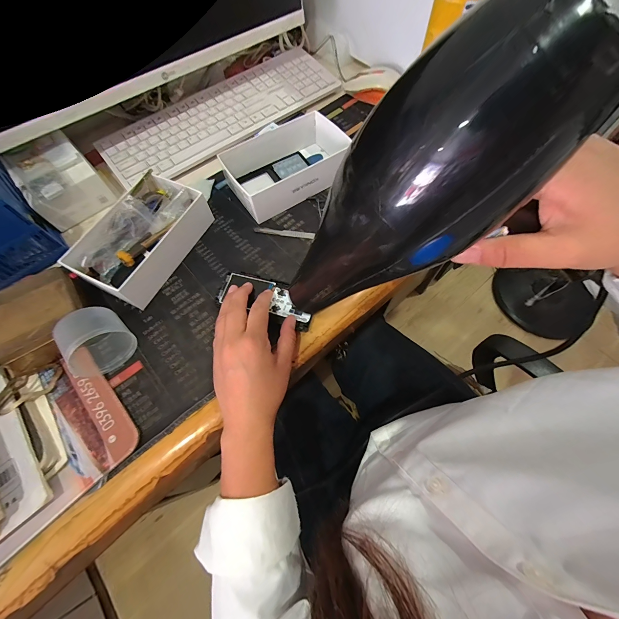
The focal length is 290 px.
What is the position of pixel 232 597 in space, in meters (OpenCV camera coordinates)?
(-0.067, 0.251, 0.249)

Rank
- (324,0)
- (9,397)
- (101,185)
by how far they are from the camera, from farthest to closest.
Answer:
1. (324,0)
2. (101,185)
3. (9,397)

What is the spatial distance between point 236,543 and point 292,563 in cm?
6.3

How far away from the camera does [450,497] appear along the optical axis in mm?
205

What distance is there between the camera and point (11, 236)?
0.359 m

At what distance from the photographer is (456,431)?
0.247m

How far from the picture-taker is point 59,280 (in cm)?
34.0

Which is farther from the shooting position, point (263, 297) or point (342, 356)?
point (342, 356)

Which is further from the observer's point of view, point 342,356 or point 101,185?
point 342,356

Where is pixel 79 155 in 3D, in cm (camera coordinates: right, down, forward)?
(-33.3, -22.2, 41.3)

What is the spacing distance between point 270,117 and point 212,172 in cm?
14.9

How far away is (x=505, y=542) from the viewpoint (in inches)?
6.81

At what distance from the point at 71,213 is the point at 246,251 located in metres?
0.274

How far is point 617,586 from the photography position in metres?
0.137

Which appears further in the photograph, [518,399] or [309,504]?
[309,504]

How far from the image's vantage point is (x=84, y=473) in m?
0.286

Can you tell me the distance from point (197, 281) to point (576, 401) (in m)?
0.403

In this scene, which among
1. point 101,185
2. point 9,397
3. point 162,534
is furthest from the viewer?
point 162,534

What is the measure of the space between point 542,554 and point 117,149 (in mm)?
674

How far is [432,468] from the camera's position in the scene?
0.227 metres

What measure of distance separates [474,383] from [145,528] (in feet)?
3.428

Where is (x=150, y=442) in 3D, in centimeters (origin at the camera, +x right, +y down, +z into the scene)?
(-16.8, 14.1, 30.3)

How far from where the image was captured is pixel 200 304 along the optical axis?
37.2cm
